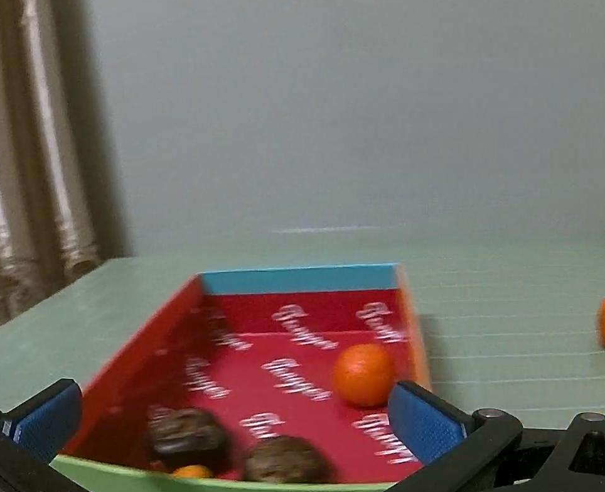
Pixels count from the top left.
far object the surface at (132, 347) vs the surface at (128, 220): surface at (128, 220)
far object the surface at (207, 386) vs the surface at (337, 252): surface at (337, 252)
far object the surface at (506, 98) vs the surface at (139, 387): surface at (506, 98)
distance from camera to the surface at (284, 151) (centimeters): 67
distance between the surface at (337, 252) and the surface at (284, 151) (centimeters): 16
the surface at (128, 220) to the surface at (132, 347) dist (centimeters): 54
